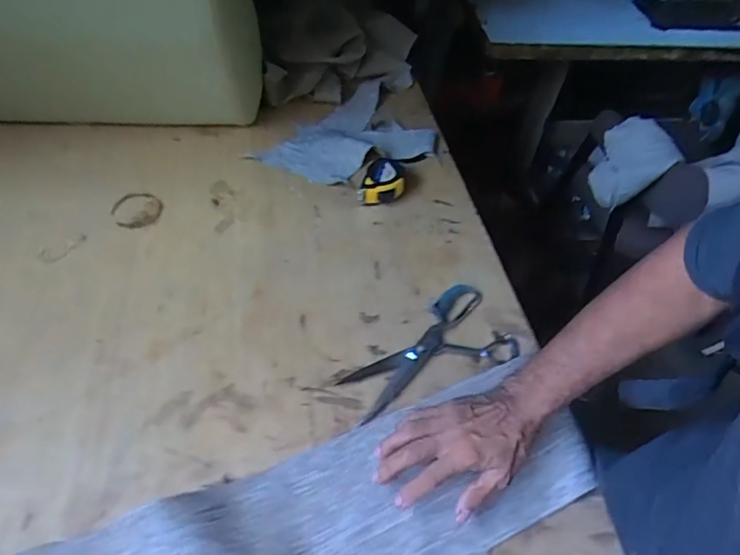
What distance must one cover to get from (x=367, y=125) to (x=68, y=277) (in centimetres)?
56.2

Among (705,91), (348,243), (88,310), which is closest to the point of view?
(88,310)

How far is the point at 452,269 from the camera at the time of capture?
0.732m

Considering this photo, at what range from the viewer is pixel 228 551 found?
462 mm

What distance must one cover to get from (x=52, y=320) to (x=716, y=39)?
1.655 m

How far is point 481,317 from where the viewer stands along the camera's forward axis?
68.0 centimetres

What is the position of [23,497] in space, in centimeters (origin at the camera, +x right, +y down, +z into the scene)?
(-34.9, 22.3, 49.8)

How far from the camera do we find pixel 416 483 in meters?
0.482

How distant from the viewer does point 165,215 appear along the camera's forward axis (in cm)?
76.9

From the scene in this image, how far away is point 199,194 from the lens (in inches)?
31.12

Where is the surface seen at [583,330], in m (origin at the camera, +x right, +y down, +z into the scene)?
(0.209, 0.052, 0.483)

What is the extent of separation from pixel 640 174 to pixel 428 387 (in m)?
0.836

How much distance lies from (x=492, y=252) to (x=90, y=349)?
56.8cm

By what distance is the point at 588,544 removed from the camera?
20.05 inches

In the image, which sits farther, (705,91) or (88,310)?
(705,91)

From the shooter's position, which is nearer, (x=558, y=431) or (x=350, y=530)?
(x=350, y=530)

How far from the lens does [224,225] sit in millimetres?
756

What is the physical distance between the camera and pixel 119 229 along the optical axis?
0.737m

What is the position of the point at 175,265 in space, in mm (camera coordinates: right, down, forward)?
(-279, -17, 709)

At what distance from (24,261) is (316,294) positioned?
40.5cm

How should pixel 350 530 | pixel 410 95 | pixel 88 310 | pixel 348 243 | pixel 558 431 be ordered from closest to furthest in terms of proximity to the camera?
pixel 350 530, pixel 558 431, pixel 88 310, pixel 348 243, pixel 410 95

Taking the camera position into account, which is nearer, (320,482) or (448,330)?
(320,482)

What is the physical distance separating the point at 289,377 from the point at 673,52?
4.433ft
